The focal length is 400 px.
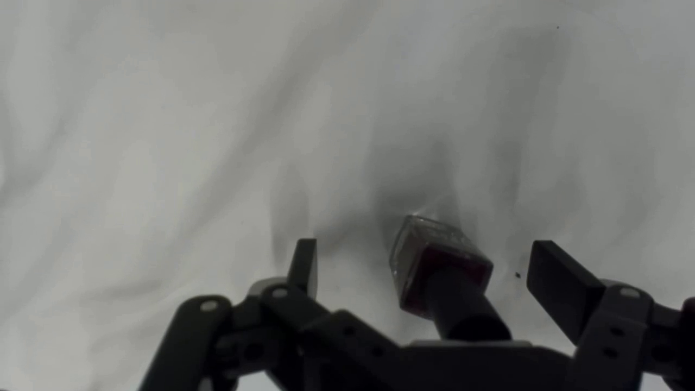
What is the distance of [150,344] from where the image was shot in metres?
0.198

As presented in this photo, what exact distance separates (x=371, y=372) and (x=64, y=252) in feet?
0.577

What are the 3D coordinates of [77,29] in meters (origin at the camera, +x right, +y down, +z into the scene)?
(-0.112, -0.069, 0.164)

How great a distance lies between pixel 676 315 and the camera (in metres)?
0.113

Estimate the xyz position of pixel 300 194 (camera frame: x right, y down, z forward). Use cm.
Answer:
(-2.2, -0.1, 17.9)

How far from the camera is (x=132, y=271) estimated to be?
0.189 metres

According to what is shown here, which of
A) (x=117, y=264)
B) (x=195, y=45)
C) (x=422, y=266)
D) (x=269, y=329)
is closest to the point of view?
(x=269, y=329)

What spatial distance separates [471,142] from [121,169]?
0.154 meters

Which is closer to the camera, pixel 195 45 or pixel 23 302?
pixel 195 45

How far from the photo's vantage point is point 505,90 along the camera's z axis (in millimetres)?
166

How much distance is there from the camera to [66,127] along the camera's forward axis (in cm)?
17.3

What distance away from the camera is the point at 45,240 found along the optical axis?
0.609ft

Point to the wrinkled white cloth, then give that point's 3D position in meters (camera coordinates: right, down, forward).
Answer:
(190, 108), at (-0.068, -0.038, 0.170)

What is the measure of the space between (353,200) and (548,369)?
107 mm

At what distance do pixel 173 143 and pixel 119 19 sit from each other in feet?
0.174

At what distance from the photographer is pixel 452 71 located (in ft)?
0.541

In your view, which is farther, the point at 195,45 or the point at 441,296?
the point at 195,45

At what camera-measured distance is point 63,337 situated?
0.198 metres
